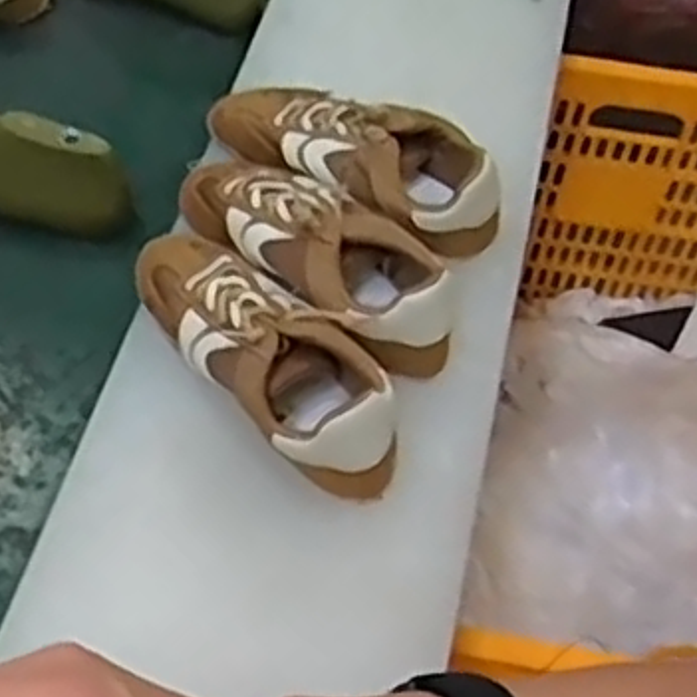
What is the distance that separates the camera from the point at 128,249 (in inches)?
32.08

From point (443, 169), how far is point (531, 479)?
383mm

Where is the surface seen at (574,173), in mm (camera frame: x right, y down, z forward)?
(239, -185, 1190)

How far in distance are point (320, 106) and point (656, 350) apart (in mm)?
571

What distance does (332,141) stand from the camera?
75.3 cm

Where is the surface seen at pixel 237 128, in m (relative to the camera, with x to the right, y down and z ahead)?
(-0.078, -0.154, 0.778)

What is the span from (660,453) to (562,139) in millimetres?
333

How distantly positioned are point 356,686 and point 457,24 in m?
0.58

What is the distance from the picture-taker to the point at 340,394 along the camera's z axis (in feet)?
2.29

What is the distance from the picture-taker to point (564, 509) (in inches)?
41.55

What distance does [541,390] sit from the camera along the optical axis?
3.703ft

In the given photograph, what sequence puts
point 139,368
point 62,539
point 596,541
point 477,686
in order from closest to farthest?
point 477,686 < point 62,539 < point 139,368 < point 596,541

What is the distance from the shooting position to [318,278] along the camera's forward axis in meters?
0.68

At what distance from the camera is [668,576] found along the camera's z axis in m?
1.03

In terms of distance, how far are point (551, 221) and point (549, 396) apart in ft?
0.74

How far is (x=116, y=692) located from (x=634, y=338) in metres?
1.02

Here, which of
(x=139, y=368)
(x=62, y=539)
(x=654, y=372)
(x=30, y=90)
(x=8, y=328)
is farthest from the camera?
(x=654, y=372)

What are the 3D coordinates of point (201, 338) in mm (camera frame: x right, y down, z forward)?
(-89, -6, 665)

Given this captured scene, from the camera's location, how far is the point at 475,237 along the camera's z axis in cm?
75.9

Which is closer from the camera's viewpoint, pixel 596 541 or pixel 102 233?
pixel 102 233

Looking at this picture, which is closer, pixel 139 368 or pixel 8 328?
pixel 139 368

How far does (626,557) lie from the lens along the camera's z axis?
3.419 ft

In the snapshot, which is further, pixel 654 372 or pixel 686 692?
pixel 654 372
